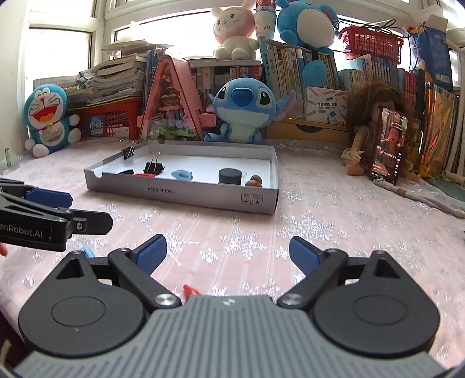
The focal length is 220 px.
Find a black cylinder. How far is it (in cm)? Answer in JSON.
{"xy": [230, 176], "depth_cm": 30.6}
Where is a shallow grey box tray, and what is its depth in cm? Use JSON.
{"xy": [186, 193], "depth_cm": 27.6}
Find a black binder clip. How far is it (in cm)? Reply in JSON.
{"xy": [154, 168], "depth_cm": 37.8}
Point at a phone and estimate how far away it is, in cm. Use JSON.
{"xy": [388, 145], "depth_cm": 37.7}
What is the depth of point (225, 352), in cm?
3.7
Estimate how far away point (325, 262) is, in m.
0.077
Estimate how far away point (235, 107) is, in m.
0.461
